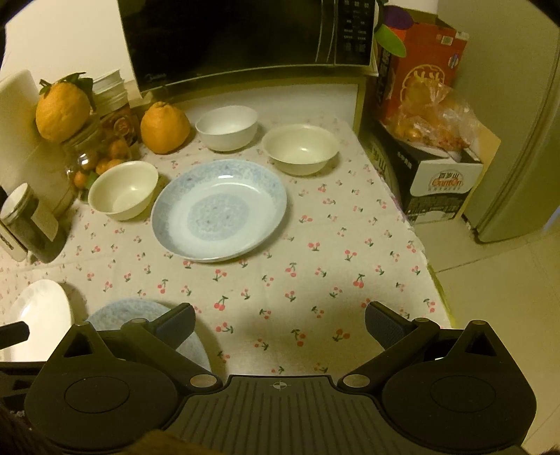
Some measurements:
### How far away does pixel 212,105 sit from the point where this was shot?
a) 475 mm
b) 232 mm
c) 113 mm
a)

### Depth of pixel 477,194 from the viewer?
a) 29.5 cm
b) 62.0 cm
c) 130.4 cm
b)

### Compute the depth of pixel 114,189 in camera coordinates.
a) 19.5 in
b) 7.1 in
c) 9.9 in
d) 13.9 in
d)

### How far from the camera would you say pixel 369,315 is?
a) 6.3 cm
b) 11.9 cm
b)

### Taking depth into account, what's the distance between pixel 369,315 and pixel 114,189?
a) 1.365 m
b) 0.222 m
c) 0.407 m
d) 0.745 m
c)

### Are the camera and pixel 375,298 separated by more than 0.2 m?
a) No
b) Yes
b)

